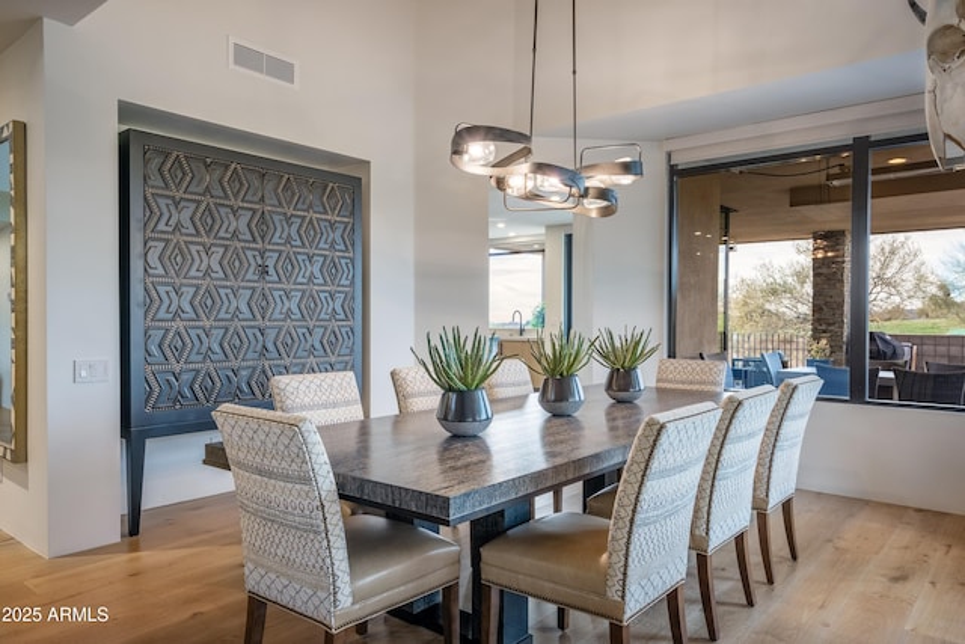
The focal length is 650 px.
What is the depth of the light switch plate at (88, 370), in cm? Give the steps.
Edge pixels: (73, 371), (108, 371)
Real size ≈ 18.8 cm
Size in pixels = 108 − 73 = 35 px
Distance from the camera = focal length × real size / size in pixels = 650 × 18.8 / 35 = 349.1 cm
